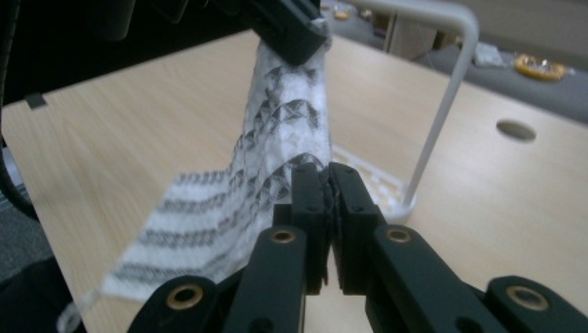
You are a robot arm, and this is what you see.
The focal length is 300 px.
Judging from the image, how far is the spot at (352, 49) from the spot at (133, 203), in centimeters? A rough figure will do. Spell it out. forty-nine centimetres
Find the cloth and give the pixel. (278, 160)
